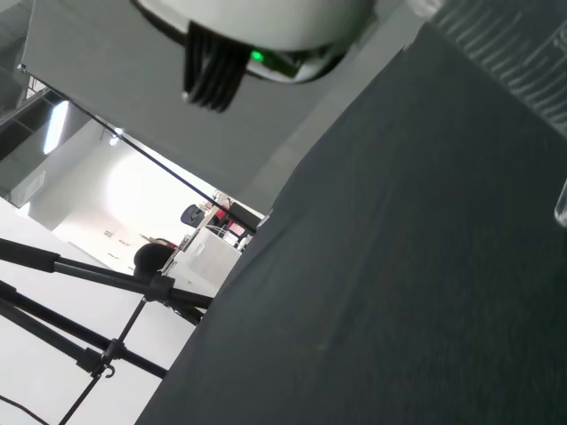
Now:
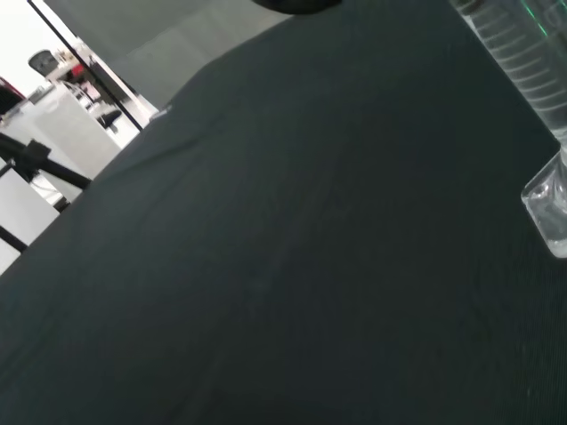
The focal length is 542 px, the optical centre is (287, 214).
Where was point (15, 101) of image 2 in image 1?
[171, 254]
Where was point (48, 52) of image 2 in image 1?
[194, 205]
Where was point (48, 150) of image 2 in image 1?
[173, 281]
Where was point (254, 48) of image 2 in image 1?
[335, 129]
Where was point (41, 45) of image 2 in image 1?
[188, 202]
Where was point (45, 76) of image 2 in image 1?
[196, 226]
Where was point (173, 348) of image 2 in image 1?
out of view
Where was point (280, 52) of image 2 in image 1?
[354, 121]
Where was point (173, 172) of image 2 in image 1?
[270, 261]
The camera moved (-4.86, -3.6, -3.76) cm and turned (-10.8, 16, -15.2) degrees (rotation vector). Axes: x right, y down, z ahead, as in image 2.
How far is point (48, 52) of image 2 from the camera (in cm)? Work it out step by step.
Same point in image 1: (194, 205)
Lens distortion: small
With the camera's turn undone = (194, 205) rotated by (10.8, -16, 15.2) degrees = (43, 47)
Shift in x = 43 - 48 = -5 px, too small to triangulate
Estimated depth: about 521.0 cm
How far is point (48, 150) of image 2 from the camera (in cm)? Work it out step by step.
Same point in image 1: (173, 281)
Lens distortion: small
With the camera's turn undone = (173, 281) rotated by (10.8, -16, 15.2) degrees = (0, 123)
Shift in x = 0 - 48 = -48 px
Pixels from centre = 0 - 287 = -287 px
Depth = (focal length * move right - pixels from centre * move ahead) / shift = (542 * (-4.86) - (-287) * (-3.76)) / (-48) = (-2634.12 - 1079.12) / (-48) = -3713.24 / (-48) = 77.4 cm
